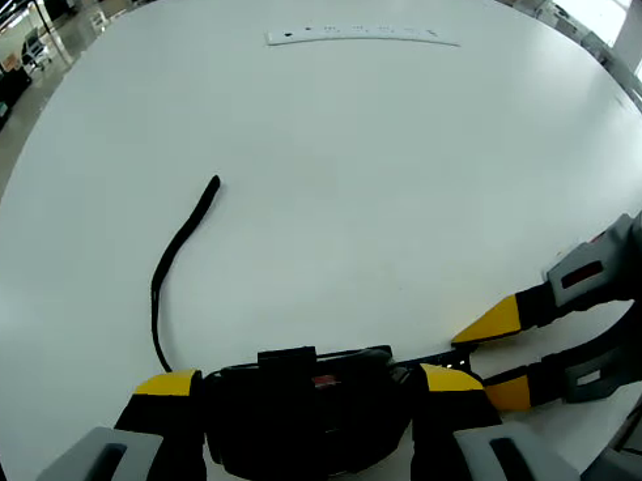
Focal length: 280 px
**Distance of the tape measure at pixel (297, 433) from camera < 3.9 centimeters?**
no

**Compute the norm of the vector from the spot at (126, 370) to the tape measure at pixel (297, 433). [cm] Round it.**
approx. 15 centimeters

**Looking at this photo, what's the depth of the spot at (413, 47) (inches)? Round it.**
approx. 12 inches

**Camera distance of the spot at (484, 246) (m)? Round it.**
approx. 0.18 meters

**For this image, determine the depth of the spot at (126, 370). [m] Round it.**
approx. 0.14 meters

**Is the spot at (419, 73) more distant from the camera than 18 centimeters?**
yes

